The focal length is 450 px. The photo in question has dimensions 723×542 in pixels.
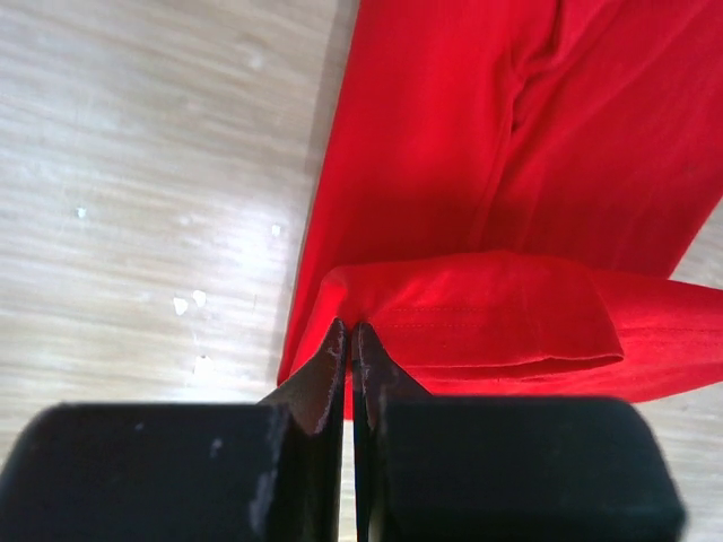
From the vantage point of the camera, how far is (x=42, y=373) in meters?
0.220

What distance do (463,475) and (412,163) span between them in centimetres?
17.8

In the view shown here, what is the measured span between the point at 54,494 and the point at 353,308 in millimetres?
127

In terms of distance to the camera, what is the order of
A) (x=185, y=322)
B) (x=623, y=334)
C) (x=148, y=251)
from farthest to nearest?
(x=185, y=322)
(x=148, y=251)
(x=623, y=334)

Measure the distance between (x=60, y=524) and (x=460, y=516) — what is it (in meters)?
0.026

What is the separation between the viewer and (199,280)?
8.37 inches

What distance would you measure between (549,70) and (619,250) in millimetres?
114

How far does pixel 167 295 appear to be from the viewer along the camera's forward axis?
0.698 feet

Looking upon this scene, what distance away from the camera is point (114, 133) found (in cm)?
17.4

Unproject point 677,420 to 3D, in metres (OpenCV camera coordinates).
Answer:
(0.257, 0.120, 0.358)

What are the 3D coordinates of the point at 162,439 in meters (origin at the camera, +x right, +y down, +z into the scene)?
(-0.015, 0.012, 0.032)

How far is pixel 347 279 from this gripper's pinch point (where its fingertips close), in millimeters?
20

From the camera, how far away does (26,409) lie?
9.01 inches

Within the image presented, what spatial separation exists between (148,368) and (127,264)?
62mm

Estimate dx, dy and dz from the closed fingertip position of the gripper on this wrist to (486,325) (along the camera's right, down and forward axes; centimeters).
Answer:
(5.0, 0.1, 1.7)

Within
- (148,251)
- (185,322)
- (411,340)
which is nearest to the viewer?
(411,340)

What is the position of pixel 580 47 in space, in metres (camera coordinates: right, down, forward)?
(0.093, -0.097, 0.188)

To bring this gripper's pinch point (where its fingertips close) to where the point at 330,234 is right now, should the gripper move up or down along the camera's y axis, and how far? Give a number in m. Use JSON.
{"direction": "up", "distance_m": 0.037}

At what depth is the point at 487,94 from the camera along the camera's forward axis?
0.620 feet

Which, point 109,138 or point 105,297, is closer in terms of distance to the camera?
point 109,138

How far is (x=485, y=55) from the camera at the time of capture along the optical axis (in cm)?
18.1

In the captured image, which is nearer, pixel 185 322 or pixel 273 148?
pixel 273 148

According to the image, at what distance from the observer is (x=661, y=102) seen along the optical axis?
0.691 feet

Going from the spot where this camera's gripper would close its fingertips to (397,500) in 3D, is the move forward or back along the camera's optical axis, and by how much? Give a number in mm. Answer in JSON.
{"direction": "back", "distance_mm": 117}

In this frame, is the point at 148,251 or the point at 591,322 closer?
the point at 591,322

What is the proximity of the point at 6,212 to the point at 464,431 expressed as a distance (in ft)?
0.710

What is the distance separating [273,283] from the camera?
22.2 cm
